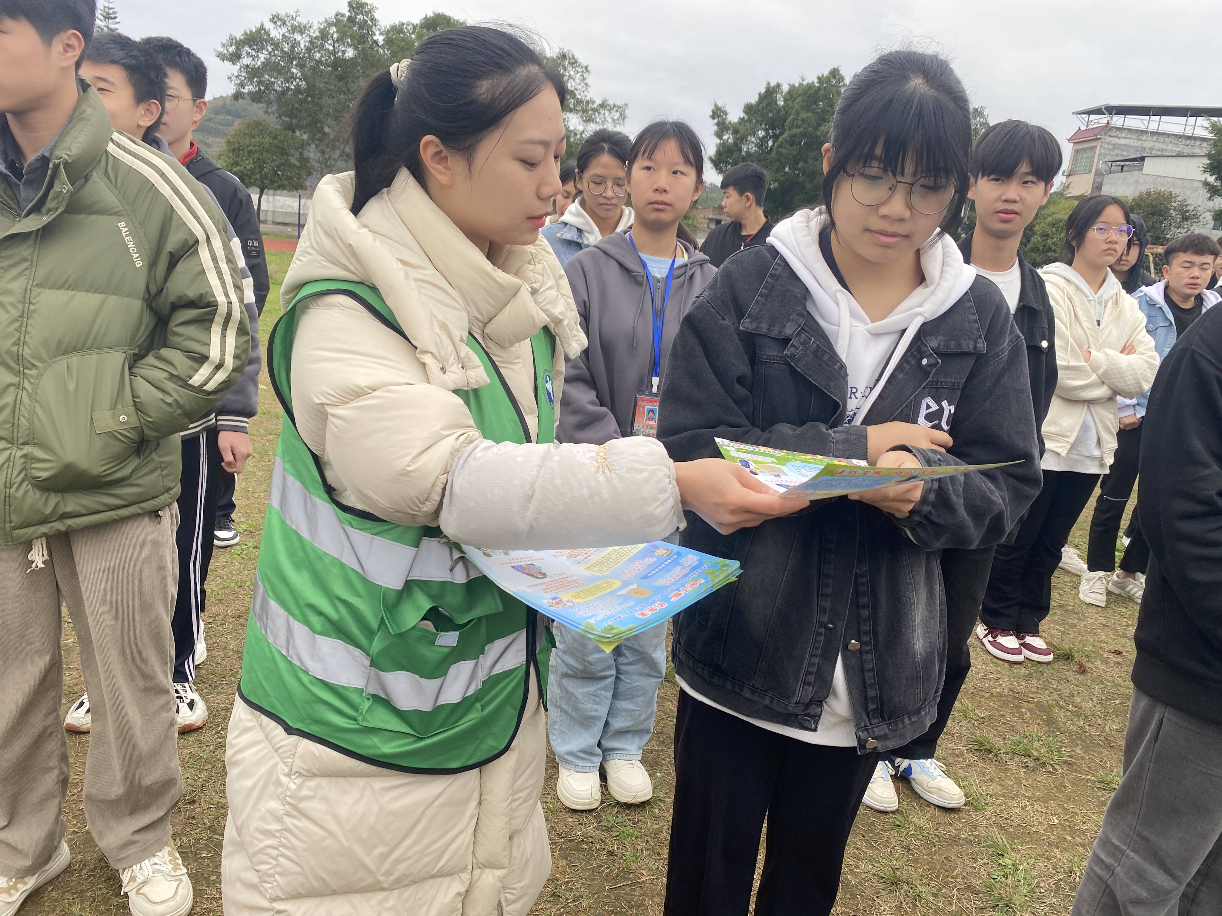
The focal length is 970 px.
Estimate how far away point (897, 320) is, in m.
1.164
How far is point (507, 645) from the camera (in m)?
1.051
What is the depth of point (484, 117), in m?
0.969
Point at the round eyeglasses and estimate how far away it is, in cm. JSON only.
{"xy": [887, 183], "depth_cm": 112.0}
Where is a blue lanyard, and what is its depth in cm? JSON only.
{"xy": [655, 310], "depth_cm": 193.9}
